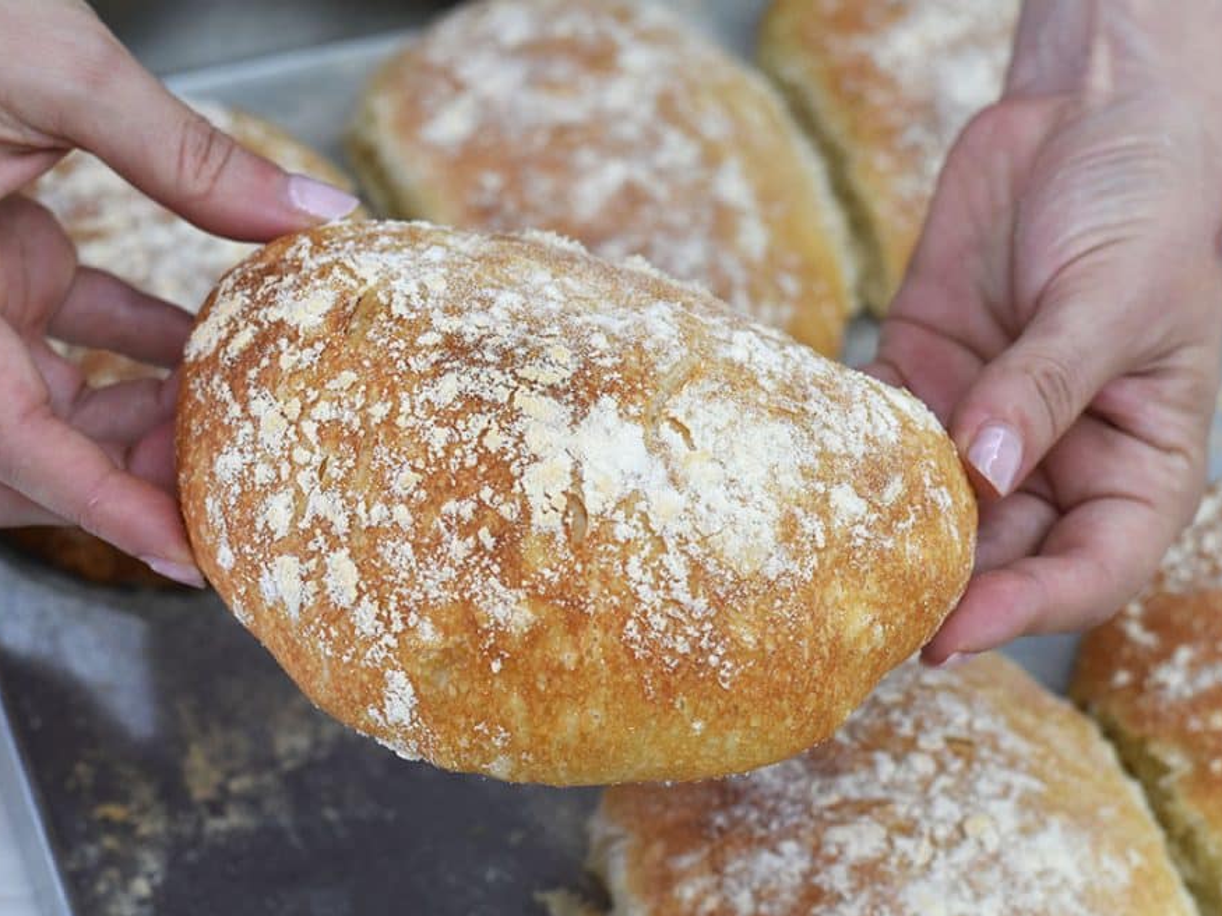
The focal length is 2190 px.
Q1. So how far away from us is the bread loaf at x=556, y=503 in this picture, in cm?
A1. 45.8 cm

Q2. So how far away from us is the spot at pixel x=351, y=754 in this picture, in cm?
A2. 62.6 cm

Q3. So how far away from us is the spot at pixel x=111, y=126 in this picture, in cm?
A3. 52.6 cm

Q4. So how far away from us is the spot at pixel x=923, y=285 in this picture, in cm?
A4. 63.1 cm

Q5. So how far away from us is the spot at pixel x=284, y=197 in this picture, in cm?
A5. 53.5 cm

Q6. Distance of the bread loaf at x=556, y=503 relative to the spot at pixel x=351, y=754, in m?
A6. 0.192 m

